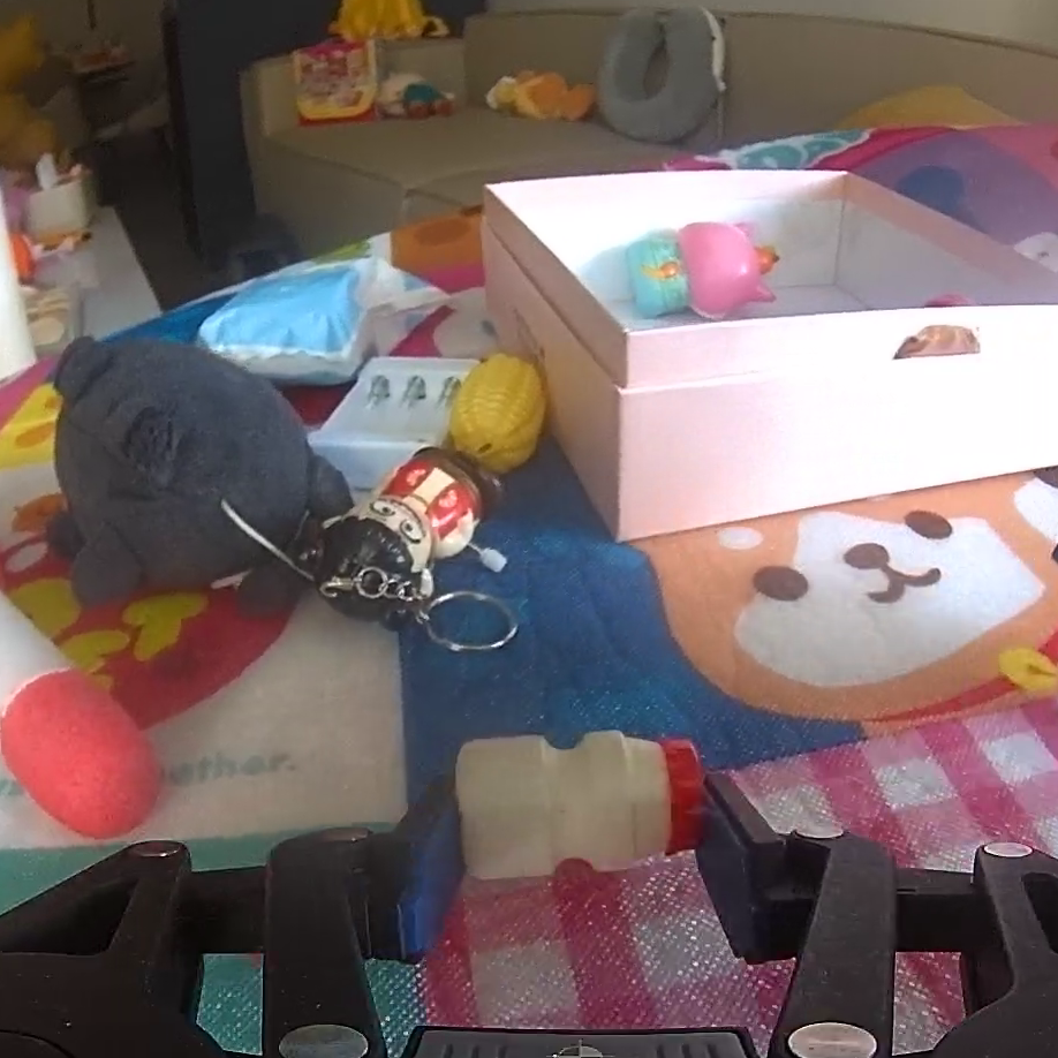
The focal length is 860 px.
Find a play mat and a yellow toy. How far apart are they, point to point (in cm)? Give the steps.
Play mat: at (863, 634), depth ≈ 22.5 cm
Yellow toy: at (500, 409), depth ≈ 27.7 cm
Offset across the image ≈ 12.5 cm
Depth offset = 27.7 - 22.5 = 5.2 cm
Straight-line distance = sqrt(offset across the image^2 + depth offset^2) = sqrt(12.5^2 + 5.2^2) = 13.5 cm
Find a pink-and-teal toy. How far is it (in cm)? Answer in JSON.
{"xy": [696, 271], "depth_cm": 38.2}
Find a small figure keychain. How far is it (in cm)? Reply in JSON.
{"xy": [402, 530], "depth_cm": 22.1}
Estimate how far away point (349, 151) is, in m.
1.559
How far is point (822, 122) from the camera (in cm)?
126.9
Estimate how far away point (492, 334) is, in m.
0.401
